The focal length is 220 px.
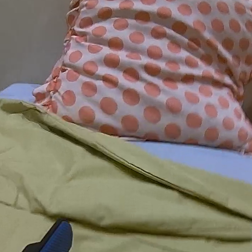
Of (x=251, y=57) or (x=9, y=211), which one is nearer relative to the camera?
(x=9, y=211)

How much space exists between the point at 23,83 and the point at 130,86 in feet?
1.202

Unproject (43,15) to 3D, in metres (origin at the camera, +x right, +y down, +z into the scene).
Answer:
(-0.225, -0.293, 0.497)

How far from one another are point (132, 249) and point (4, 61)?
601 millimetres

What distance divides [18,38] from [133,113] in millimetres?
424

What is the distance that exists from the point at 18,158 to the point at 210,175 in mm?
260

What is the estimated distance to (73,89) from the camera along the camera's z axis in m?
0.372

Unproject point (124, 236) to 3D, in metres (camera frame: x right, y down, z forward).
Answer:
(-0.005, 0.111, 0.204)

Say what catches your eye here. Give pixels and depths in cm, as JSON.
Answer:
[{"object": "khaki pants", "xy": [129, 212], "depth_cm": 21.2}]

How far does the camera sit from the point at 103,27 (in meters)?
0.393

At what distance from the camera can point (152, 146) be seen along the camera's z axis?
36.0 centimetres

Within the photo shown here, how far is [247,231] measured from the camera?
0.210m

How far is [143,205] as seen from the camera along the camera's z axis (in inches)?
8.83

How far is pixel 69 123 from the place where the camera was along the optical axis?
13.25 inches

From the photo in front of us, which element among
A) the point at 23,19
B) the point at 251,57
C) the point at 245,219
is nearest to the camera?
the point at 245,219

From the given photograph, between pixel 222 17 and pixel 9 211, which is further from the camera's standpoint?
pixel 222 17

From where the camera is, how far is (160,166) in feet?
0.931

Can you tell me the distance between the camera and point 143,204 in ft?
0.740
